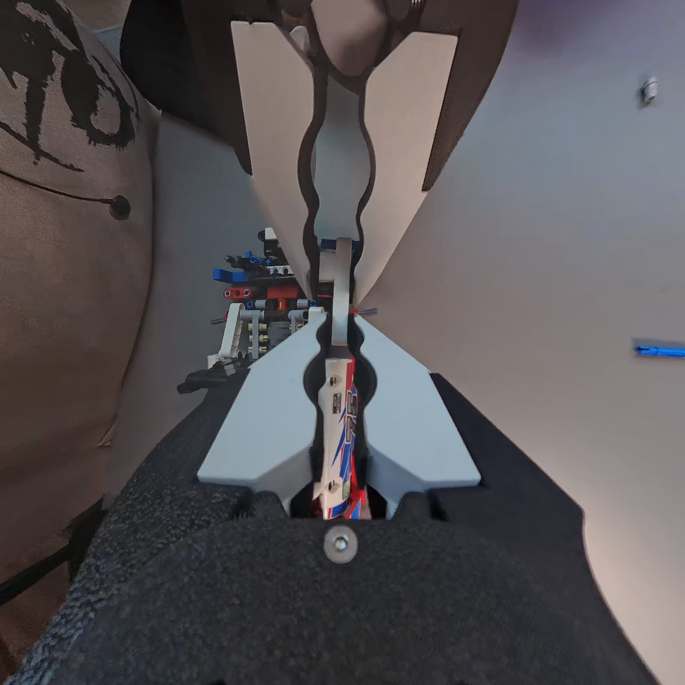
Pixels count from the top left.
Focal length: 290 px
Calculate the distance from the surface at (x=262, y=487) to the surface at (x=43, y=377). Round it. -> They're about 23 centimeters apart.
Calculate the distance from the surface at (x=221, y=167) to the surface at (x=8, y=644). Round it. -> They're about 267 centimeters apart.
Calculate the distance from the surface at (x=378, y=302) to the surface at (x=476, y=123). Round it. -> They're about 13 centimeters apart.
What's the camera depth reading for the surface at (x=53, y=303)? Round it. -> 19 centimeters from the camera.
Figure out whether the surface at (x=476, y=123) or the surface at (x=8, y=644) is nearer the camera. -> The surface at (x=476, y=123) is nearer the lens.
